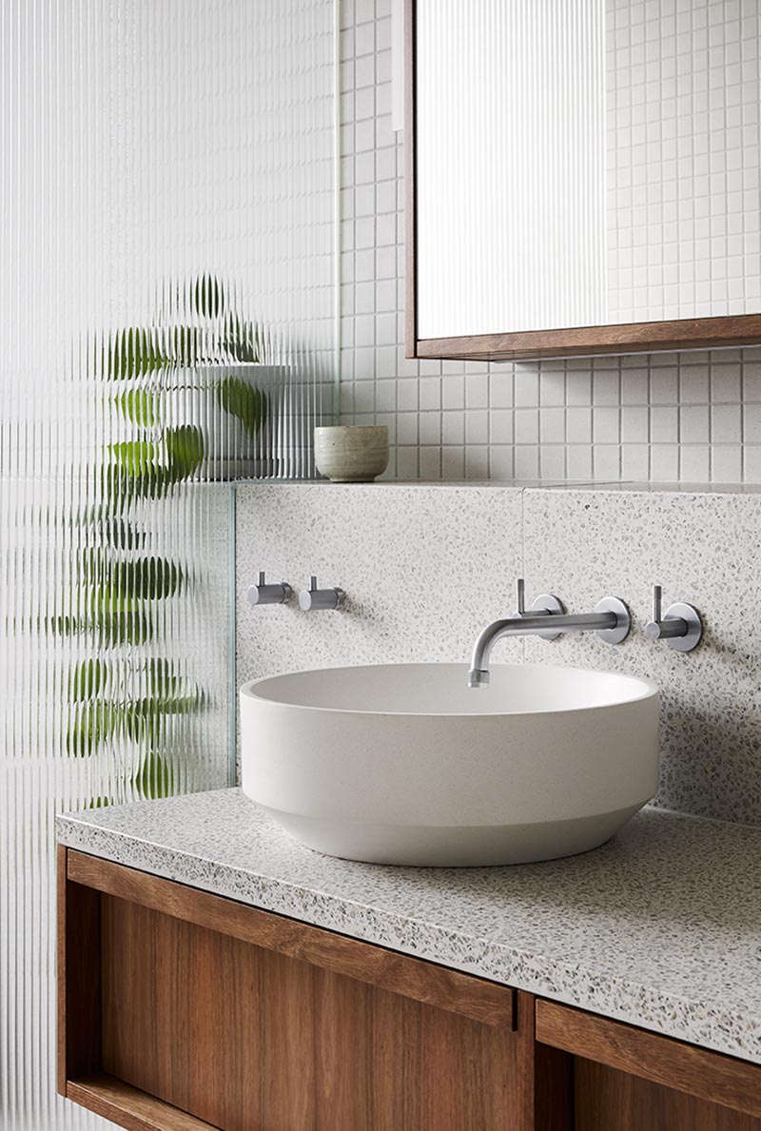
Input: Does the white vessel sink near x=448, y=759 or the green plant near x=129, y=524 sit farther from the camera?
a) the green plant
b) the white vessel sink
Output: a) the green plant
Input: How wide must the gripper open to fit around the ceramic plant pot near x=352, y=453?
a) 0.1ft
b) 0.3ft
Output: b) 0.3ft
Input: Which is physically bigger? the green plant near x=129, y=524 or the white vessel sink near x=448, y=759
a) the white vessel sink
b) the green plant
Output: b) the green plant
